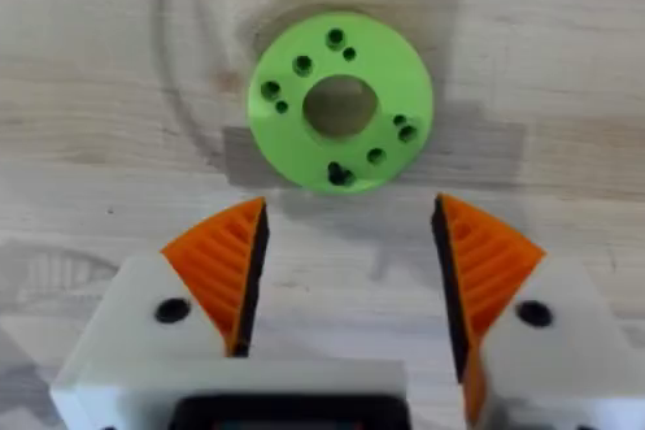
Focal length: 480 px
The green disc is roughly 8.8 cm across.
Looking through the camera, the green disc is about 21.7 cm away.
